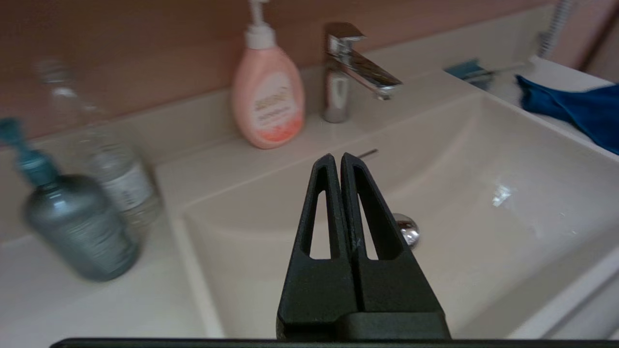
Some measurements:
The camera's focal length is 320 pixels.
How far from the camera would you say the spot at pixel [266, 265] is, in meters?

Depth: 0.454 meters.

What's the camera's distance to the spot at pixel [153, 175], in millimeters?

The camera is 489 millimeters from the spot at pixel [153, 175].

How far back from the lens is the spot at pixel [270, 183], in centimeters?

Roughly 47.1 centimeters.

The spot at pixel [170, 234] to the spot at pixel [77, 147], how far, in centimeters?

My estimate is 16.1 centimeters.

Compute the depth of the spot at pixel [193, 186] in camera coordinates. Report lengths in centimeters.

Estimated at 44.7 centimeters.

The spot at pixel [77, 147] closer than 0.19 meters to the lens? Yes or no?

No.

